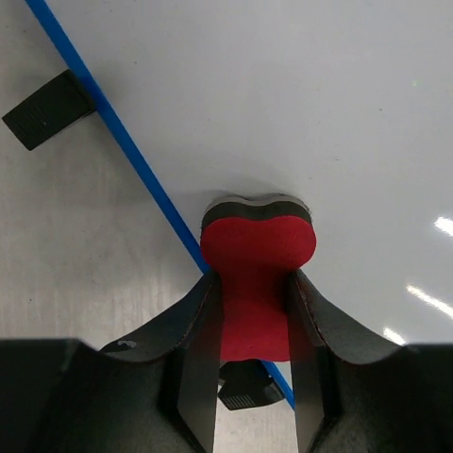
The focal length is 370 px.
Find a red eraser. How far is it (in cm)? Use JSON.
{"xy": [258, 247], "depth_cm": 13.1}
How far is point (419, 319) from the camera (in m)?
0.167
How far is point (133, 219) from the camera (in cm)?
16.1
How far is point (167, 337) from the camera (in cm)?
8.0
